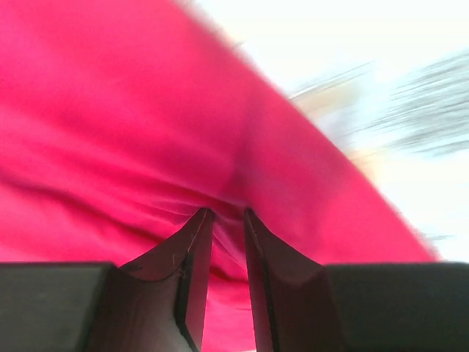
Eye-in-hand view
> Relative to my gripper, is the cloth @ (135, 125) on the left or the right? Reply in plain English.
To grasp the cloth @ (135, 125), the jaws have to slide left.
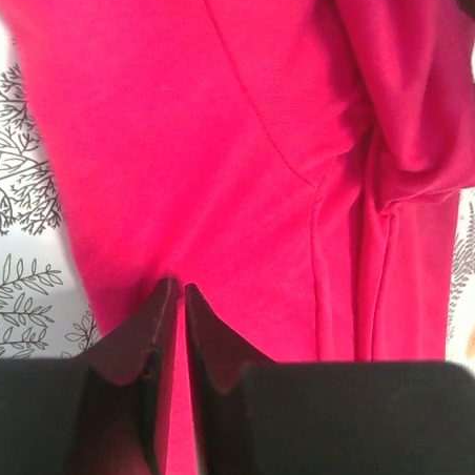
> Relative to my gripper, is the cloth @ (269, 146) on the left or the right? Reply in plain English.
To grasp the cloth @ (269, 146), the jaws have to slide right.
